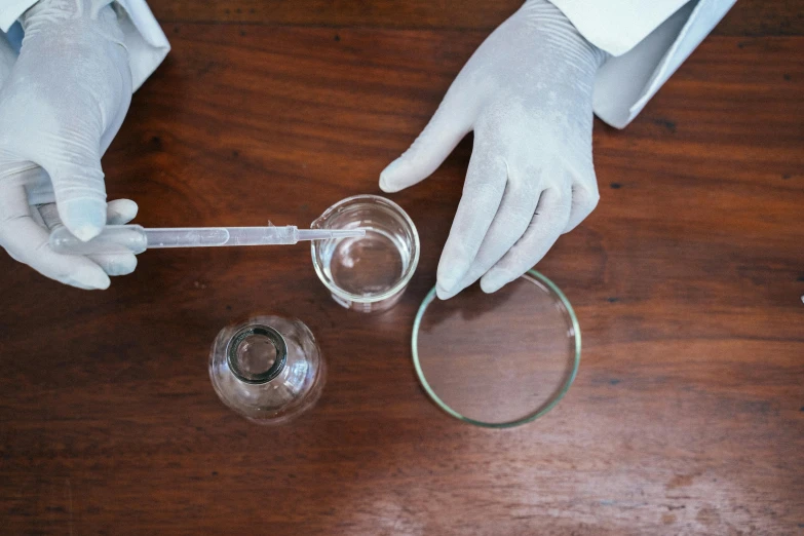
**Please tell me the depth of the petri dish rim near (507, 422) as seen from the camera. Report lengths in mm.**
The depth is 383 mm.

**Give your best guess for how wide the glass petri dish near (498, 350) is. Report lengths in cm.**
Close to 8.6 cm.

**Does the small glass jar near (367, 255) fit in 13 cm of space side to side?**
Yes.

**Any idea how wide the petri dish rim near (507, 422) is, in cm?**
Around 8.5 cm, I'd say.

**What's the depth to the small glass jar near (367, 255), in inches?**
Depth: 15.8 in.

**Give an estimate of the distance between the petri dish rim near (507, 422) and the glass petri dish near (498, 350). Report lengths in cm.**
3.7 cm

